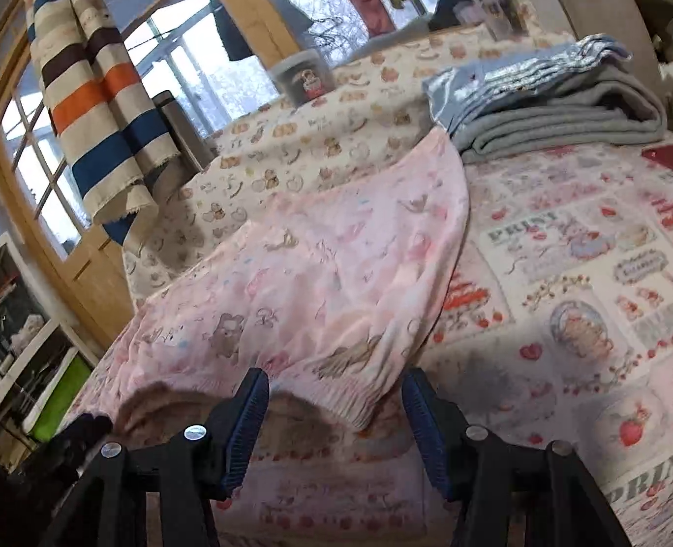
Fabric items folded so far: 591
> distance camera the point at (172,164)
56.7 cm
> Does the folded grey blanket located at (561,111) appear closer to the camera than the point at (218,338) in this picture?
No
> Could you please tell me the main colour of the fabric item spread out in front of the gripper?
Light pink
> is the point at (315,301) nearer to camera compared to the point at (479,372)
No
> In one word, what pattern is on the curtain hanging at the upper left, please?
Stripes
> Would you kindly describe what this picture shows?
A two-part black gripper is in front of a cloth item spread on a printed cover, with folded fabrics behind it and windows in the background.
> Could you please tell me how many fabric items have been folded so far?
591 fabric items
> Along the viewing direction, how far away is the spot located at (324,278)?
21.5 cm
